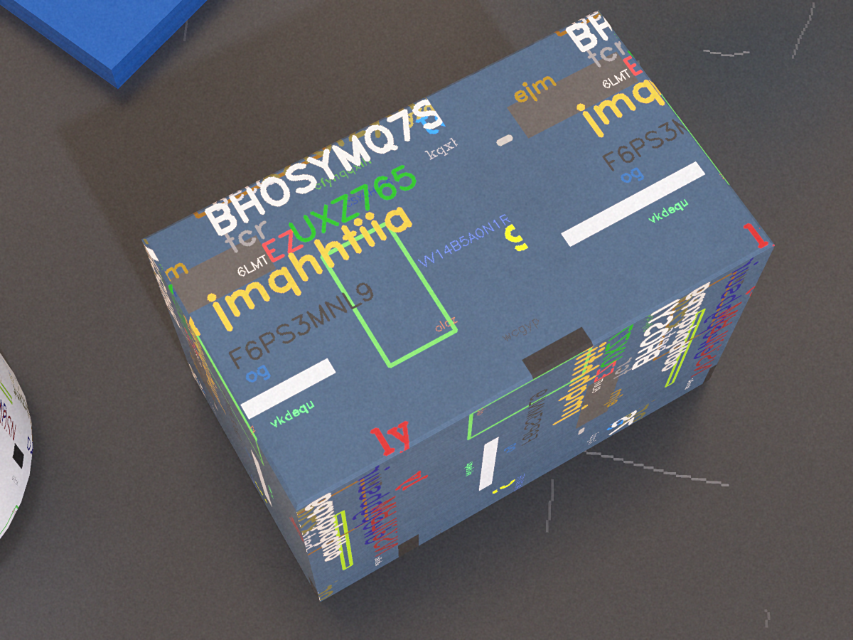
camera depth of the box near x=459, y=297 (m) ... 0.306
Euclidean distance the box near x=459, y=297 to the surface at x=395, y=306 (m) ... 0.013
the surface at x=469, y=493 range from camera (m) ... 0.349
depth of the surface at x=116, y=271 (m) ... 0.395
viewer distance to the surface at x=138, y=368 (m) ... 0.384
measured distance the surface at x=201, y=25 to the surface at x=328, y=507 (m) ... 0.179
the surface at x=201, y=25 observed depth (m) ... 0.425
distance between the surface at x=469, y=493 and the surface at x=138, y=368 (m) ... 0.094
